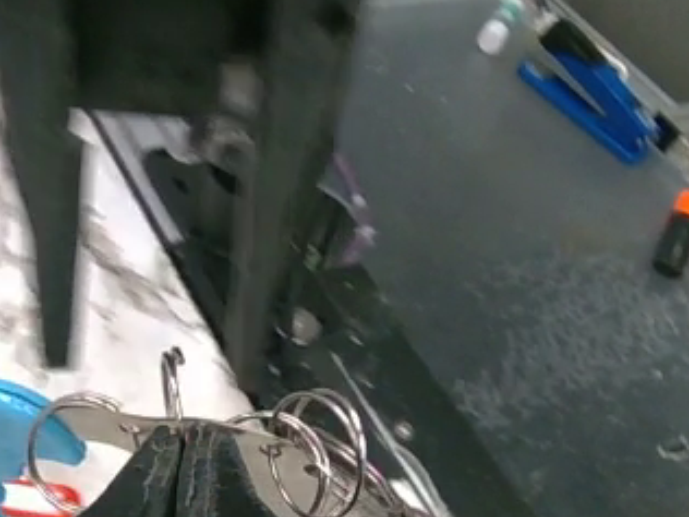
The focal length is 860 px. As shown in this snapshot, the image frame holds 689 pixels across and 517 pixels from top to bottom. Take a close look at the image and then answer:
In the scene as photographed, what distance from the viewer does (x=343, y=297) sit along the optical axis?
23.97 inches

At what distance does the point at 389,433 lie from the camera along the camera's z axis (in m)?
0.539

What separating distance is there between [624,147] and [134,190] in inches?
18.45

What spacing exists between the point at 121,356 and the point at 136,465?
41.6cm

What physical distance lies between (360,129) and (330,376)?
0.273 metres

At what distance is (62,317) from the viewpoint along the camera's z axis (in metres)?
0.183

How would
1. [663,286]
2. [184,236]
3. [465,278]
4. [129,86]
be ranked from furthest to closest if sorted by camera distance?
[663,286], [465,278], [184,236], [129,86]

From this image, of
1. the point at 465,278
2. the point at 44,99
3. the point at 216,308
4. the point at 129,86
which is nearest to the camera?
the point at 44,99

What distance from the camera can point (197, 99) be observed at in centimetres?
22.5

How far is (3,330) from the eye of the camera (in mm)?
503

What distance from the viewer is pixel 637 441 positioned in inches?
23.60

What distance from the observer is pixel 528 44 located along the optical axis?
0.931 m

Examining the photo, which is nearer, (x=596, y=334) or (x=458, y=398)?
(x=458, y=398)

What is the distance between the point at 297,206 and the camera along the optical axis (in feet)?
0.617

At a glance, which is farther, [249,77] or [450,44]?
[450,44]

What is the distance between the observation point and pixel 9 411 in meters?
0.162

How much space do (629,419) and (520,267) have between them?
0.144 metres

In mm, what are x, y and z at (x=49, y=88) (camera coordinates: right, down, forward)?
(-61, -35, 173)

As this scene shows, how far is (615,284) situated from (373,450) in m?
0.286

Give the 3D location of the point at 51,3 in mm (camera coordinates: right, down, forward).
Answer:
(-58, -51, 168)

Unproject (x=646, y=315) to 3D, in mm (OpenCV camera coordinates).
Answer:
(232, 46, 697)

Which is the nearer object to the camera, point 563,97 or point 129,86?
point 129,86

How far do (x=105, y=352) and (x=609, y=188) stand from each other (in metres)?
0.493
